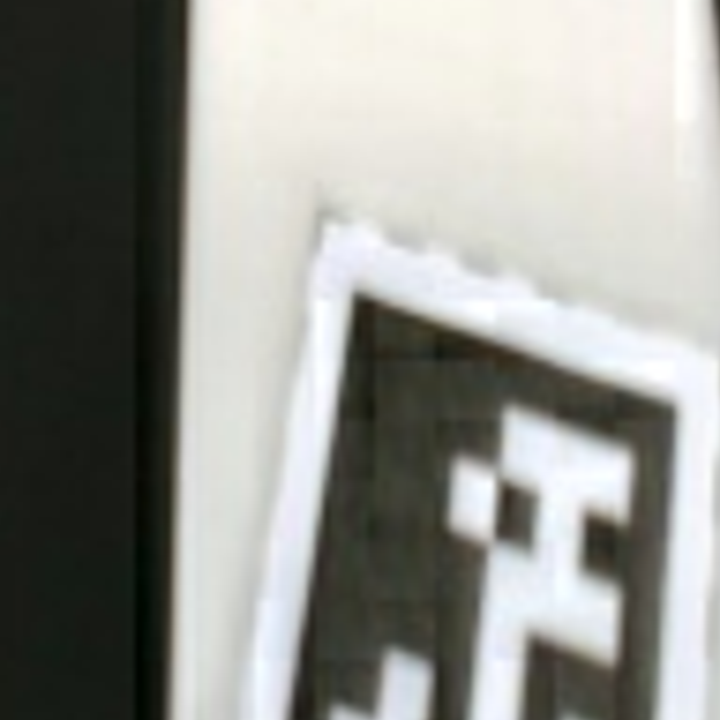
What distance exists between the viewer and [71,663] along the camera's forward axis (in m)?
0.103

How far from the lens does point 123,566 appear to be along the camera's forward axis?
0.106m

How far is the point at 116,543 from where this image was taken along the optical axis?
10.6 centimetres

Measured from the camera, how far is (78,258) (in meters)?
0.114

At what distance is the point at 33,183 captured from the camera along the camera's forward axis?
11.7 centimetres

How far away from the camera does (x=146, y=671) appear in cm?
10.4

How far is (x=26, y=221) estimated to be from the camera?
0.379 ft

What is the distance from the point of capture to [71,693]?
0.103 m

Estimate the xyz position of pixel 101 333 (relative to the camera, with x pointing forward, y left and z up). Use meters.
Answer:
(0.112, 0.024, 0.001)

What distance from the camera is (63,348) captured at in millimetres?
112
